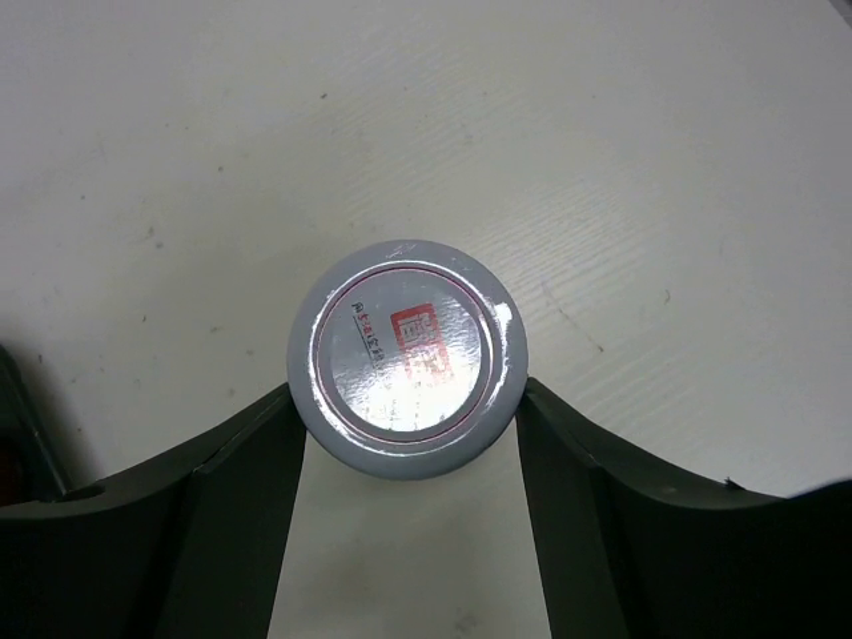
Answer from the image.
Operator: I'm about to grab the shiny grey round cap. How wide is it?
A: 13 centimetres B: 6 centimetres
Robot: B
